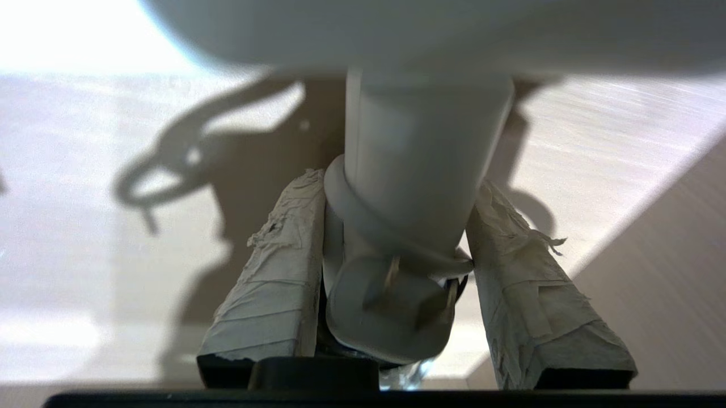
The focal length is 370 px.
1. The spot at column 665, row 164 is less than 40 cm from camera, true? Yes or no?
yes
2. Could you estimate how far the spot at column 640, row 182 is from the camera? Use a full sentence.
The camera is separated from the spot at column 640, row 182 by 26.5 cm.
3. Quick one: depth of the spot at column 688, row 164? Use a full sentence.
The photo places the spot at column 688, row 164 at a depth of 24.3 cm.
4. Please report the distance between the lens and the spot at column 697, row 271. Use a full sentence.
From where the picture was taken, the spot at column 697, row 271 is about 22.4 cm away.
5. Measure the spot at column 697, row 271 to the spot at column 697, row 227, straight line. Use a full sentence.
distance from the spot at column 697, row 271 to the spot at column 697, row 227 is roughly 2.9 cm
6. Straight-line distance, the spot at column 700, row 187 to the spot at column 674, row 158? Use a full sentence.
Between the spot at column 700, row 187 and the spot at column 674, row 158, the distance is 2.5 cm.
